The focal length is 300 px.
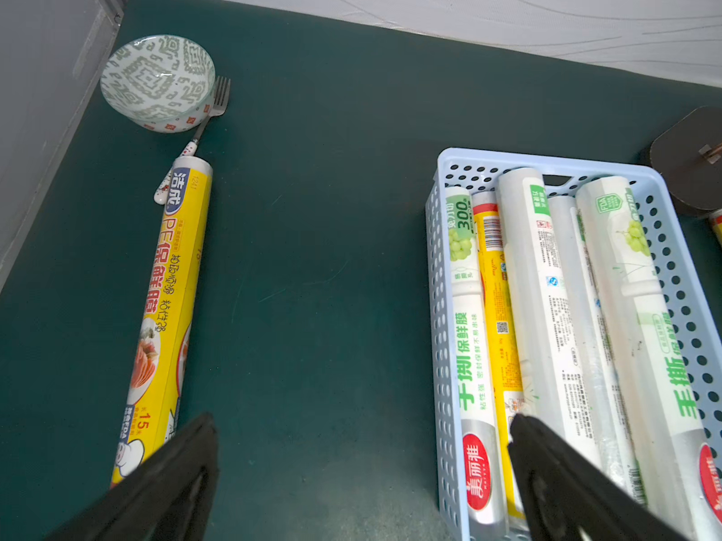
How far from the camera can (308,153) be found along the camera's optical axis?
38.4 cm

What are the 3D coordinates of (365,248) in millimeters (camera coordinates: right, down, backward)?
(5, -25, -351)

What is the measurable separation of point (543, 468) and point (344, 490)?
0.824ft

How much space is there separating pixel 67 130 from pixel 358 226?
0.433m

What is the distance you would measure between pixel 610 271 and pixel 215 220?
42.0cm

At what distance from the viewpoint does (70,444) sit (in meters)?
0.280

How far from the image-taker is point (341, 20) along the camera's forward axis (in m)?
0.462

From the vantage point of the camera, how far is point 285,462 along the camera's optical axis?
0.285 m

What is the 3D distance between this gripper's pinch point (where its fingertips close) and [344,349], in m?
0.223

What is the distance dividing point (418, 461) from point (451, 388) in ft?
0.282

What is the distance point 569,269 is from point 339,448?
29.0cm

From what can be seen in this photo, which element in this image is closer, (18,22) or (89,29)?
(18,22)

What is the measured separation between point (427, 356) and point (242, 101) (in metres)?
0.381

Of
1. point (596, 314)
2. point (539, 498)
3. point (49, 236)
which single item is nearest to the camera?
point (539, 498)

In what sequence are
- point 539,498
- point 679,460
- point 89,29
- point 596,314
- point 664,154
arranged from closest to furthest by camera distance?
point 539,498
point 679,460
point 596,314
point 664,154
point 89,29

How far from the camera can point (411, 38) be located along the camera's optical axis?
460 millimetres

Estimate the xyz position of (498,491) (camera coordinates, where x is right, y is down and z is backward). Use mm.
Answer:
(111, 166, -247)

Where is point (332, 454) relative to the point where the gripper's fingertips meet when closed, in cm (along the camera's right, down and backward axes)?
(-2.9, 11.3, -19.2)

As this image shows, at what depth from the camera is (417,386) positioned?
1.023 feet

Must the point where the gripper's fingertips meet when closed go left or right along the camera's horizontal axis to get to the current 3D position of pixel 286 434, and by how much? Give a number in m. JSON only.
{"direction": "left", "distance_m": 0.073}

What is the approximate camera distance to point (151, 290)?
290 millimetres

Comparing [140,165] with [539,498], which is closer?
[539,498]

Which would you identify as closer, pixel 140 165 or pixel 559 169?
pixel 559 169

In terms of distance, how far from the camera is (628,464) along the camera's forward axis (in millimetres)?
261

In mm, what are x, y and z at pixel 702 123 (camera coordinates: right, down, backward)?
(509, -205, -431)

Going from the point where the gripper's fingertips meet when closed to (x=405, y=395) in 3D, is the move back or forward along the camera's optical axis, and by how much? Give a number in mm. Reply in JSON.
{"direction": "forward", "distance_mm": 212}

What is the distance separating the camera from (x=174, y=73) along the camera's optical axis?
39.1 cm
